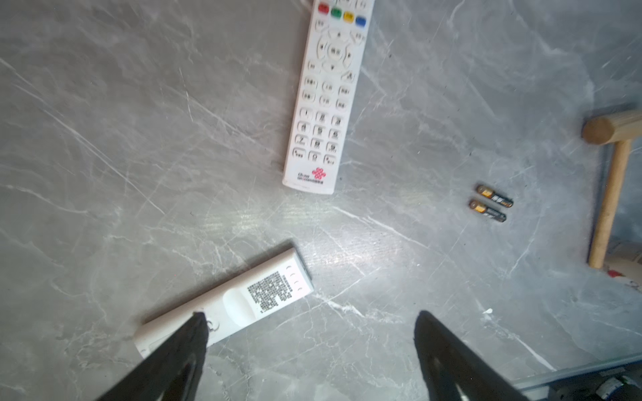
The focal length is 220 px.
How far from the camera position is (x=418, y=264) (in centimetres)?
26.4

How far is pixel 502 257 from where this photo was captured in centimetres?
27.7

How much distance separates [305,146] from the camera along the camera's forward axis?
0.196m

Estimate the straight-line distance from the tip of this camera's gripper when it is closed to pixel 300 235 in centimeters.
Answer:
14.6

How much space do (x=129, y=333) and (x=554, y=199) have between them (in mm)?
502

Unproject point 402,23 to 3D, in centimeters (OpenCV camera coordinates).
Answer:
(8.2, -14.7, 20.5)

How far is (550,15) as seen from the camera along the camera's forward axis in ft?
0.721

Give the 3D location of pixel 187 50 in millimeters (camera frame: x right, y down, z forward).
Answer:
(-106, -115, 189)

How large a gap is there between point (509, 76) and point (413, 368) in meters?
0.342

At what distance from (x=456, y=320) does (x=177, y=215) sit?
0.351 metres

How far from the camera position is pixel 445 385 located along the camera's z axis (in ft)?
0.272

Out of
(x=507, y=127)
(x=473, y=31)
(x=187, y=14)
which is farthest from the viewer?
(x=507, y=127)

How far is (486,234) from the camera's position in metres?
0.267

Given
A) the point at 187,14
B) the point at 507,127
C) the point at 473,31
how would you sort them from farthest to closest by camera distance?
the point at 507,127
the point at 473,31
the point at 187,14

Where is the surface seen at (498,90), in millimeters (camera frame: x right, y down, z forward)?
(190, -102, 230)

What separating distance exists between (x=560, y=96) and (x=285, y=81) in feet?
0.957

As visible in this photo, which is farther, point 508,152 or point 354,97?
point 508,152

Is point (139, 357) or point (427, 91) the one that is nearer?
point (427, 91)

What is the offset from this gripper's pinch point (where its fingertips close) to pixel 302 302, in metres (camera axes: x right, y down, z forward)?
(-0.011, 0.063, 0.163)

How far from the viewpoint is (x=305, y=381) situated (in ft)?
0.927

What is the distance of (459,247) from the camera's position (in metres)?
0.266

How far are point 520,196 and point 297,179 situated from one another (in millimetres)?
262

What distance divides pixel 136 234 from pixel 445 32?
34.5cm

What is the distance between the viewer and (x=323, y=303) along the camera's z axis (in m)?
0.261

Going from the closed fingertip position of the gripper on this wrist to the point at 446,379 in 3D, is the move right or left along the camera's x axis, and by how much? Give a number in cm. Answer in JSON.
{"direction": "right", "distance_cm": 5.0}

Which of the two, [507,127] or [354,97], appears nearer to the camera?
[354,97]

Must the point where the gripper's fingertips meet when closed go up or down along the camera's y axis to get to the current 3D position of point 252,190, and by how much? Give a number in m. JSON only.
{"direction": "up", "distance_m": 0.056}
